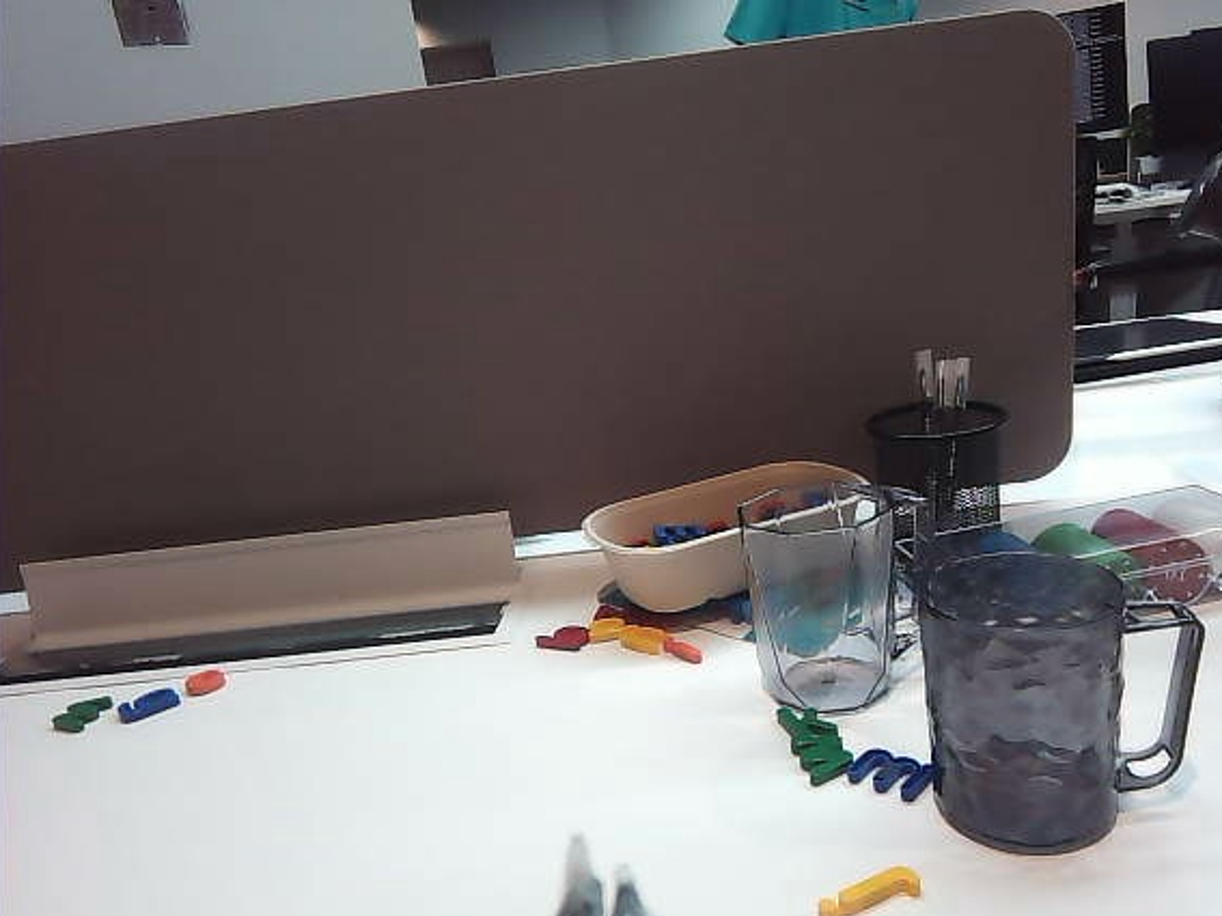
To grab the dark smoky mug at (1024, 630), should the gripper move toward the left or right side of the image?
Right
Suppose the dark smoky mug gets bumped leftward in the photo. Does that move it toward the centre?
Yes
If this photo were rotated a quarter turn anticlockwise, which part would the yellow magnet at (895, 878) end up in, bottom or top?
Top
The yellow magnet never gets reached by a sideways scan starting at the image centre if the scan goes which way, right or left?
Left
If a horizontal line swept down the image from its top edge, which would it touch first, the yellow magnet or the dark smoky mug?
The dark smoky mug
